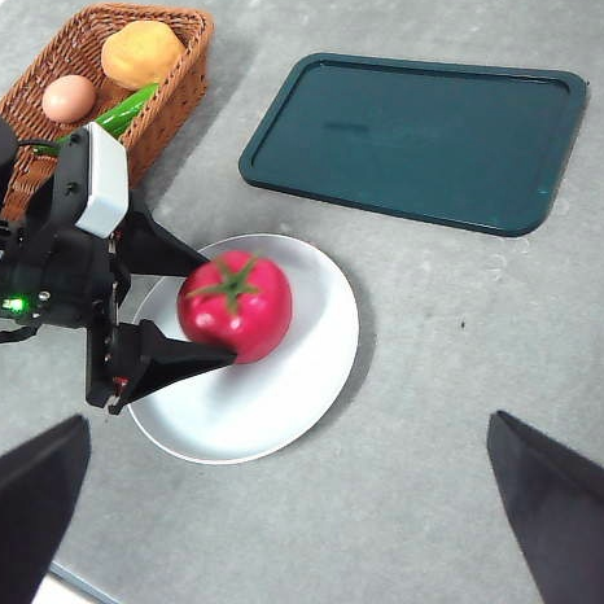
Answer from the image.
Hey, can you tell whether the plate at (318, 358) is left or right of the gripper in this picture?
Right.
is the robot's hand on the left or right of the tomato at (236, 306) in this shot?
Right.
